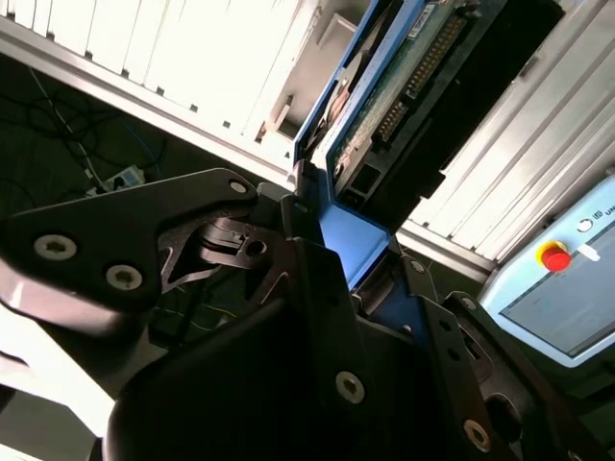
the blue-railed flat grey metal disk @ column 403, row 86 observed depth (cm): 11.4
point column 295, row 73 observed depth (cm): 40.1
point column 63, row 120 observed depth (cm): 128.3
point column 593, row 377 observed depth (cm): 184.6
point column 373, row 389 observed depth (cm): 6.8
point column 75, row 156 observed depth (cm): 134.0
